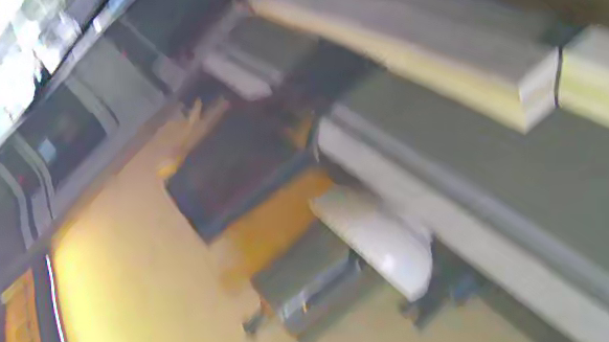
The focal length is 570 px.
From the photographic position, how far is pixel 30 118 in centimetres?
103.3

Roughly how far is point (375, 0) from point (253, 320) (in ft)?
1.216

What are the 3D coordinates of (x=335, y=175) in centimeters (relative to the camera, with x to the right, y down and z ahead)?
(2.5, 0.6, 55.2)

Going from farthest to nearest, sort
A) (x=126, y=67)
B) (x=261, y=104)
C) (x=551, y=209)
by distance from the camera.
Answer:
1. (x=126, y=67)
2. (x=261, y=104)
3. (x=551, y=209)

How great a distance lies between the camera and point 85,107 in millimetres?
929

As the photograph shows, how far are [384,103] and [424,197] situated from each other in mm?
119

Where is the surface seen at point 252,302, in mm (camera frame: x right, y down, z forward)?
(-46, 119, 513)

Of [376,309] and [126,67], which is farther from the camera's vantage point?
[126,67]

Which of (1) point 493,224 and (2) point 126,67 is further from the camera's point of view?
(2) point 126,67

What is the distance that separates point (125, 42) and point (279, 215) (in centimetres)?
57.1

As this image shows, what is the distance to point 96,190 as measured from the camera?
0.763 m

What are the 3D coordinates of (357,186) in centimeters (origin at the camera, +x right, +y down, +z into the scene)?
(4.3, 1.6, 53.1)

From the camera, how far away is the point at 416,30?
1.994 ft

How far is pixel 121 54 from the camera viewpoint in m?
0.964

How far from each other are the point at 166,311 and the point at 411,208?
0.845 ft

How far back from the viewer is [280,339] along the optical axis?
475 mm

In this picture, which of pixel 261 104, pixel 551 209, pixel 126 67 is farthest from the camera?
pixel 126 67

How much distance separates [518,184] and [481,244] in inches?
2.04

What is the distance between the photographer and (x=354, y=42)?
2.134ft

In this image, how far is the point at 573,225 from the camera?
1.383ft

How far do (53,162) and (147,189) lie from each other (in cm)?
28.5

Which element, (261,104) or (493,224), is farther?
(261,104)

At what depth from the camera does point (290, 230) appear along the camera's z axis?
0.540 metres
